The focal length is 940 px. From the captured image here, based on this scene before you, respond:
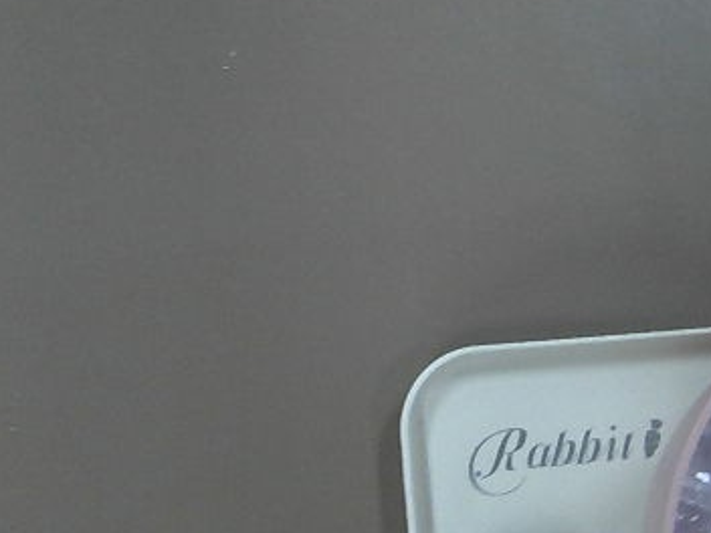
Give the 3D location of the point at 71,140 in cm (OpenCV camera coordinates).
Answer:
(-12.0, -5.3, 40.8)

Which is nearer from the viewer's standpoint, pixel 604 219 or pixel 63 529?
pixel 63 529

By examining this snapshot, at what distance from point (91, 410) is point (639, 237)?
24.8cm

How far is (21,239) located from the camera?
39.8cm

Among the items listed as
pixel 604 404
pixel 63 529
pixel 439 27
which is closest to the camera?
pixel 63 529

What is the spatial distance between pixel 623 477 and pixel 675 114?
16.9 centimetres

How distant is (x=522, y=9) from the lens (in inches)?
17.16

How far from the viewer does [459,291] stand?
40.8 centimetres

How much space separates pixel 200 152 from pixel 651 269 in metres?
0.206

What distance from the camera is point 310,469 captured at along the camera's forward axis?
0.387 m

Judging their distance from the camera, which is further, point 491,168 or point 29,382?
point 491,168

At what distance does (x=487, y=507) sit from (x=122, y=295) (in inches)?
6.96

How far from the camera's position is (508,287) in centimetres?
40.9

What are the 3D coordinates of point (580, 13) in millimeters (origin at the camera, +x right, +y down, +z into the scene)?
(105, -118, 438)

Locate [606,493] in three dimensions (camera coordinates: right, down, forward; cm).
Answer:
(10.7, 9.7, 39.1)

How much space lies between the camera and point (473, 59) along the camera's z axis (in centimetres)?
42.9

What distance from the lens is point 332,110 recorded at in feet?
1.377

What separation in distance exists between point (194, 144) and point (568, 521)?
0.227 meters

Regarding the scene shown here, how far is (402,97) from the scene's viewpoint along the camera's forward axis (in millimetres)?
423

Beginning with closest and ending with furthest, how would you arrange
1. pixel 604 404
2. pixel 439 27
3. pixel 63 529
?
pixel 63 529, pixel 604 404, pixel 439 27

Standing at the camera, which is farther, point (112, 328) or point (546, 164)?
point (546, 164)

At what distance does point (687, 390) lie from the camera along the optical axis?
0.403 m

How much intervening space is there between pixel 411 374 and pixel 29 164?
0.184 meters
